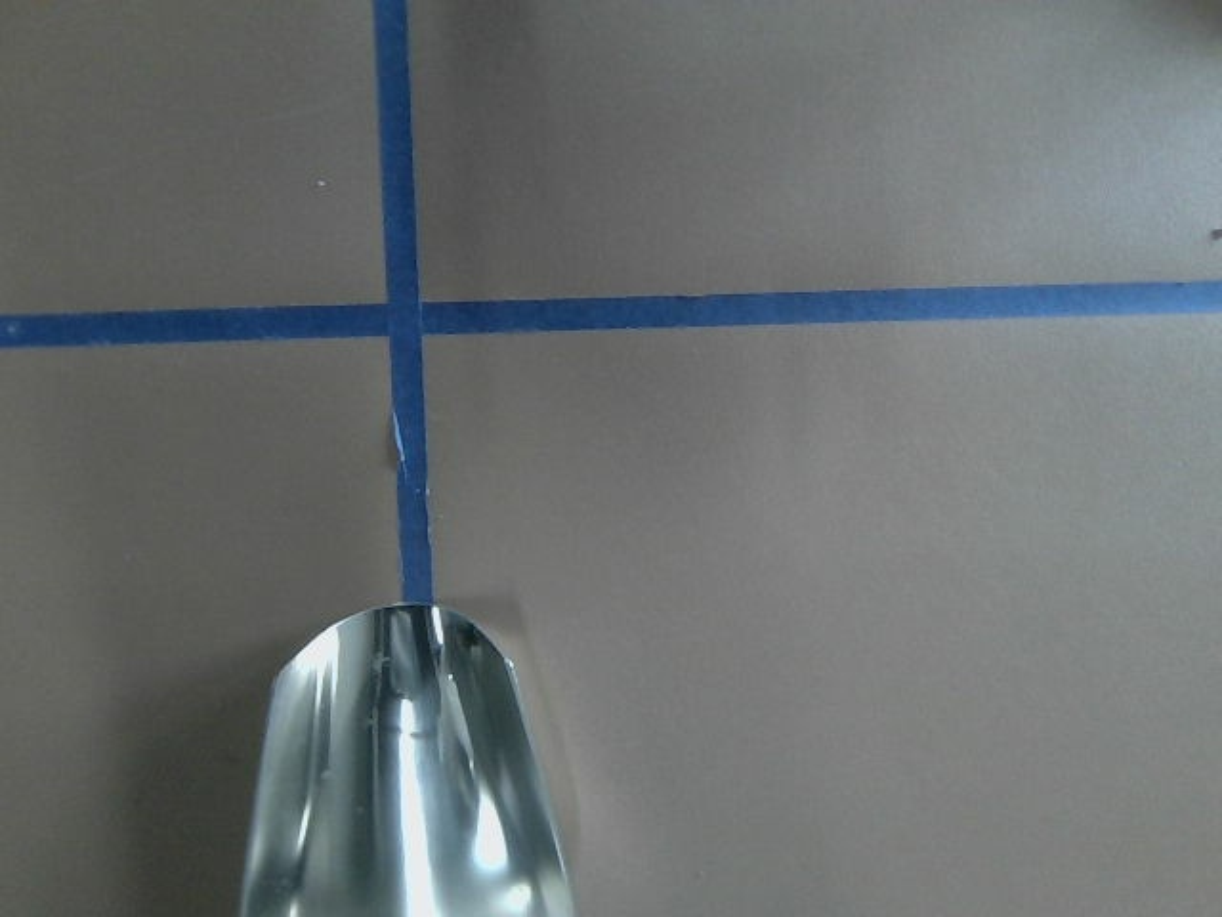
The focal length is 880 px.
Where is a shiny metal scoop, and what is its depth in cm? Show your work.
Location: (401, 801)
Edges: (262, 761), (535, 761)
Size in pixels = 535 - 262 = 273 px
Actual size ≈ 8.1 cm
Distance = focal length * actual size / size in pixels = 880 * 8.1 / 273 = 26.1 cm
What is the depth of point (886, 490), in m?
0.288
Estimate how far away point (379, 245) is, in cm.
27.2
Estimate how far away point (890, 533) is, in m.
0.289
